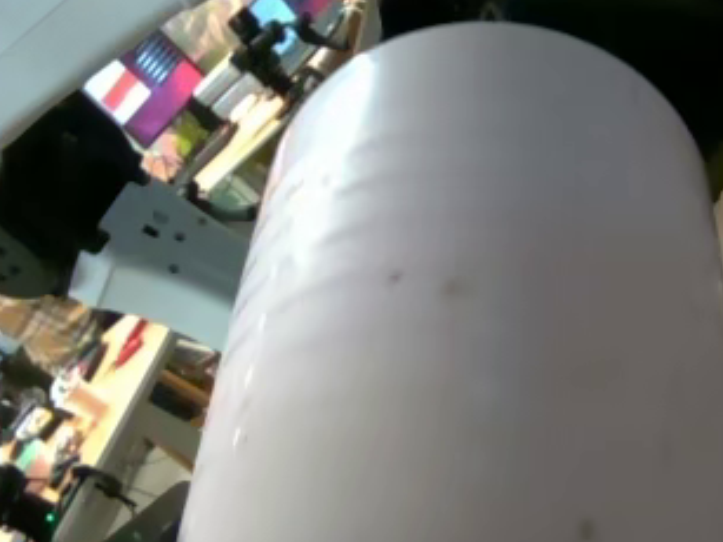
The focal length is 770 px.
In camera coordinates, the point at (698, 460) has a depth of 66 mm.
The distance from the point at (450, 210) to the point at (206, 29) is 2687 mm.
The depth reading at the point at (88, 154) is 404 mm.
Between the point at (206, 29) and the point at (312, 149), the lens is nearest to the point at (312, 149).
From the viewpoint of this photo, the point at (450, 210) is 74 mm away.
